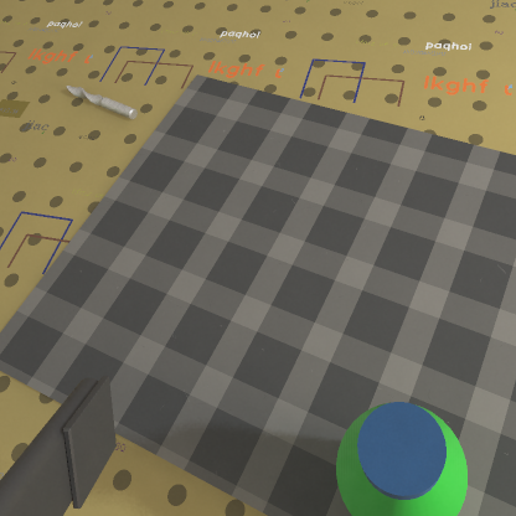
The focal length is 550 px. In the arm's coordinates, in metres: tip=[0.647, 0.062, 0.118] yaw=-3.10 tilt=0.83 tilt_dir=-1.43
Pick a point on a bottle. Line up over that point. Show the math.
Bottle: at (401, 464)
Spot straight below the gripper: (366, 483)
Gap right in the picture ≈ 0.013 m
Gap up in the picture ≈ 0.003 m
Picture right, in the arm's axes = (cos(yaw), sin(yaw)) = (cos(-3.10), sin(-3.10)) = (-0.999, -0.042)
Picture up, in the arm's axes = (-sin(yaw), cos(yaw)) = (0.042, -0.999)
Move = gap right × picture right + gap up × picture up = 0.013 × (-0.999, -0.042) + 0.003 × (0.042, -0.999) = (-0.013, -0.004) m
Target = tip + move = (0.647, 0.062) + (-0.013, -0.004) = (0.634, 0.058) m
Length of the move = √((-0.013)² + (-0.004)²) = 0.014 m
Lined up to begin with (within 0.02 m)? 0.014 < 0.02, so yes
